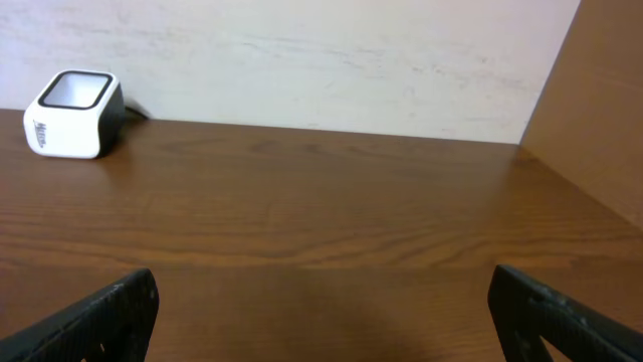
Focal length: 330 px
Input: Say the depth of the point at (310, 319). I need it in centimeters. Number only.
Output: 27.0
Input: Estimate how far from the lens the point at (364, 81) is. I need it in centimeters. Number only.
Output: 57.8
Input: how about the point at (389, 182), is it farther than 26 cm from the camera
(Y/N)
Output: Y
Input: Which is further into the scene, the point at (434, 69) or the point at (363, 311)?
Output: point at (434, 69)
